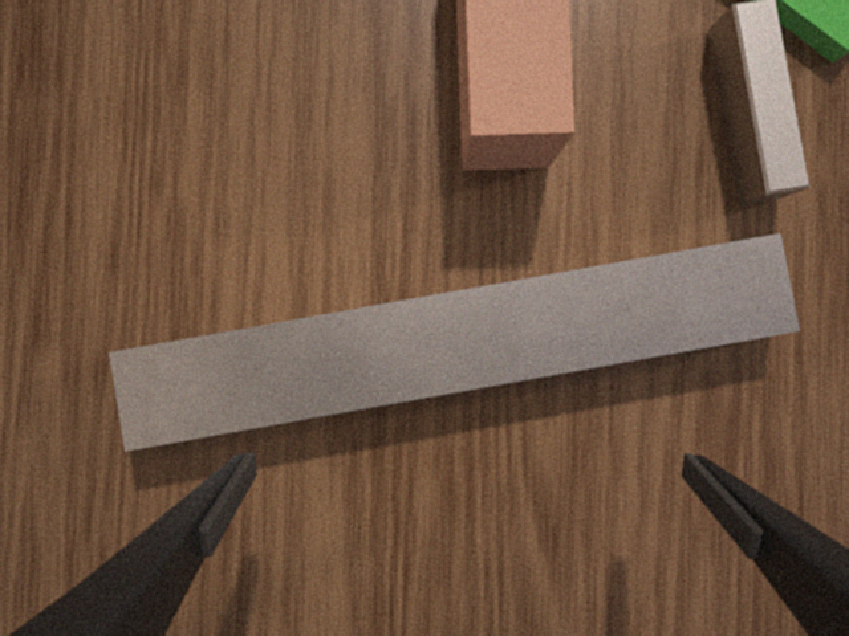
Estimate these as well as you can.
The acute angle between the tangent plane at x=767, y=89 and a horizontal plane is 0°.
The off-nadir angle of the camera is 2°.
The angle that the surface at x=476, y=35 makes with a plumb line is 90°.
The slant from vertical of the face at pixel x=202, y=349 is 90°.
